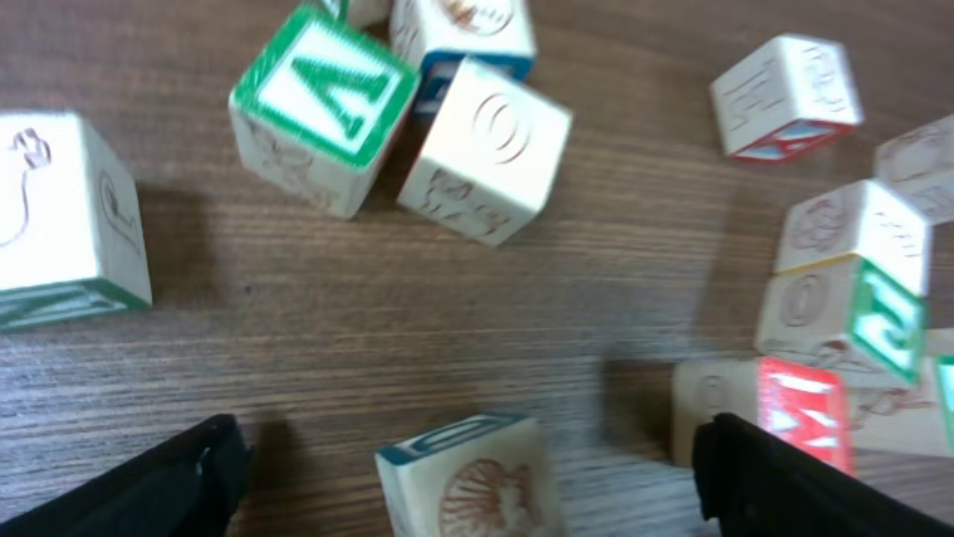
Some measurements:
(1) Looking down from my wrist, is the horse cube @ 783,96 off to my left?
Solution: Nope.
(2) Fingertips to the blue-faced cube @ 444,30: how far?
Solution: 9.3 centimetres.
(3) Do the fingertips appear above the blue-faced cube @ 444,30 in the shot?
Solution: Nope.
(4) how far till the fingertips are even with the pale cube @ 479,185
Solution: 3.6 centimetres.
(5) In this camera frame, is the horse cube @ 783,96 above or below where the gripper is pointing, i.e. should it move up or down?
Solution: Up.
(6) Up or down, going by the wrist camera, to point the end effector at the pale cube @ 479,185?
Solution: Up.
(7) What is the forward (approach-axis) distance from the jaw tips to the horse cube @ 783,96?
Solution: 9.6 centimetres.
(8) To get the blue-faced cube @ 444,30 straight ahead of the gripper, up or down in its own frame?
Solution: Up.
